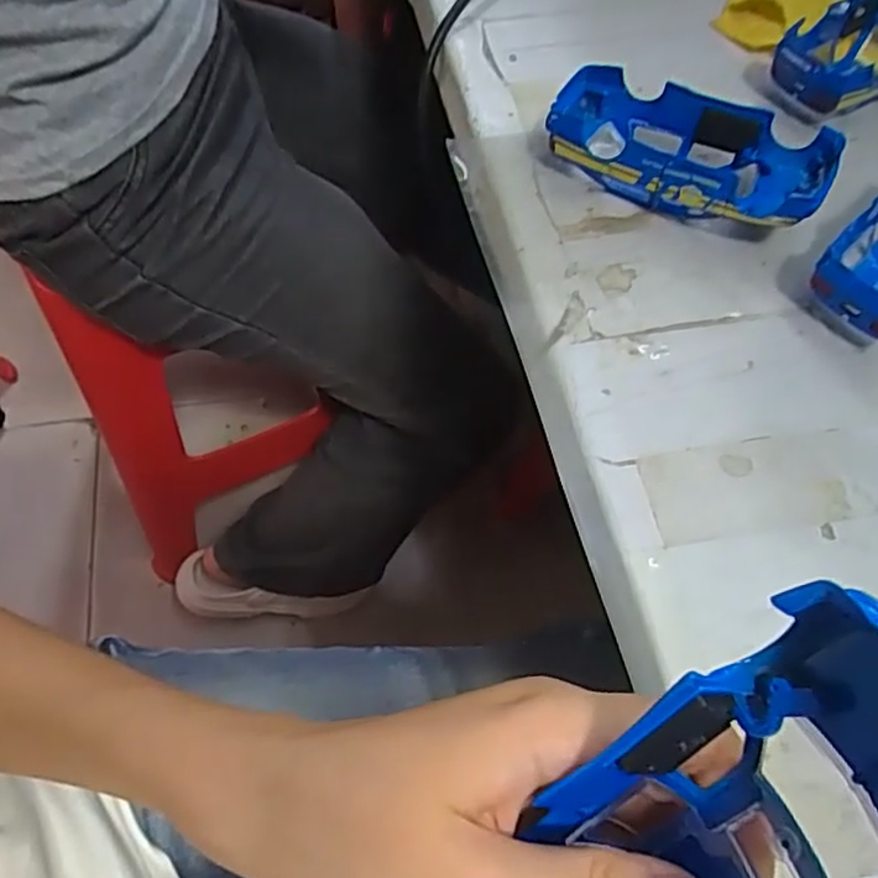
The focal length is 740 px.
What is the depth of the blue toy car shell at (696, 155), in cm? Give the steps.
Opposite edges: (546, 114), (826, 195)
Real size ≈ 14.1 cm
Apparent size = √((826 − 546)² + (195 − 114)²) = 291 px
Distance = focal length × real size / apparent size = 740 × 14.1 / 291 = 35.9 cm
